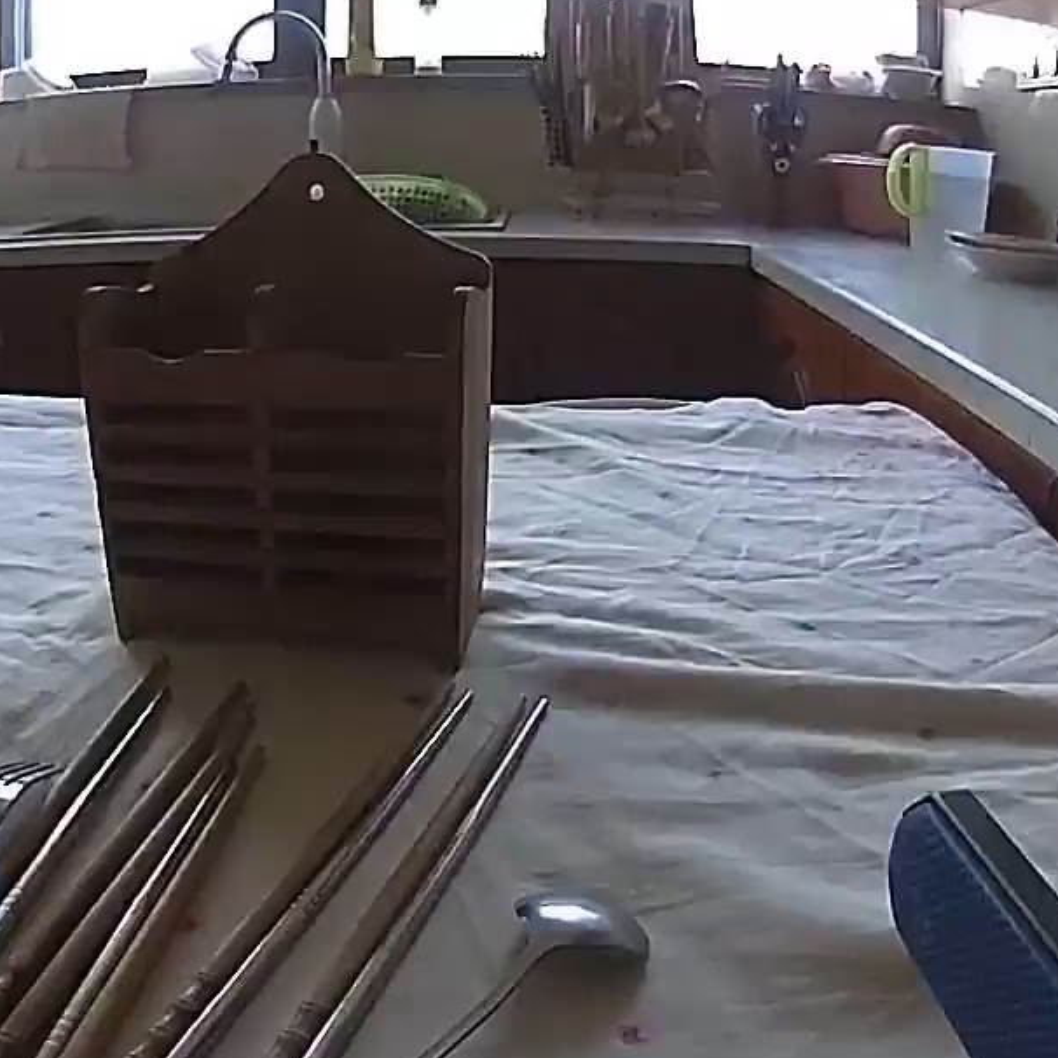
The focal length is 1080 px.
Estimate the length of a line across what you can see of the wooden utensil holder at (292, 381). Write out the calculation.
Physical span ≈ 18.7 cm
Edge pixels: (276, 638), (290, 163)
Span in the image = sqrt((290 - 276)^2 + (638 - 163)^2) = 475 px
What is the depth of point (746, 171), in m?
1.73
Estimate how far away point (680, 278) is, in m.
1.42
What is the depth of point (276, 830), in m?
0.30
